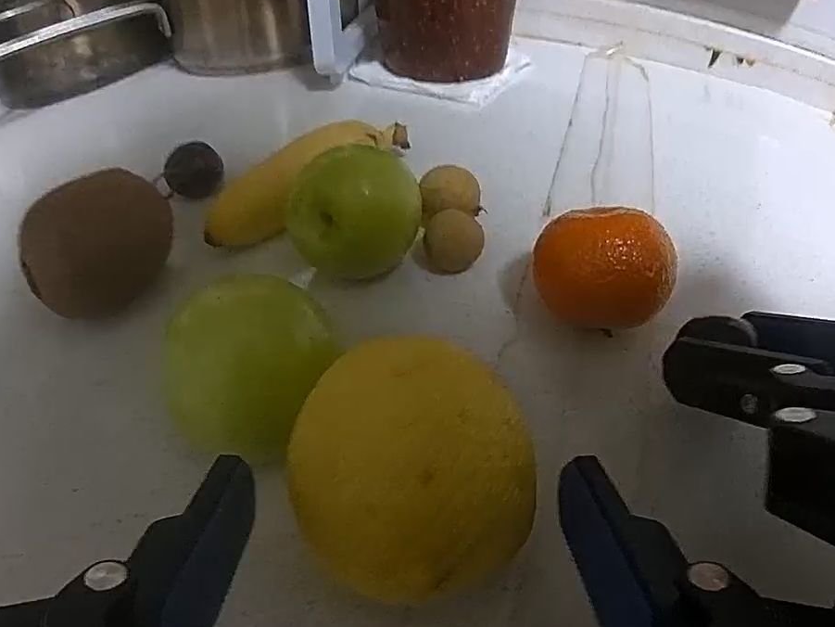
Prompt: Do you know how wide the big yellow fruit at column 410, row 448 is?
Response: 4.8cm

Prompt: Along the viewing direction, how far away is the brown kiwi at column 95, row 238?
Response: 17.5cm

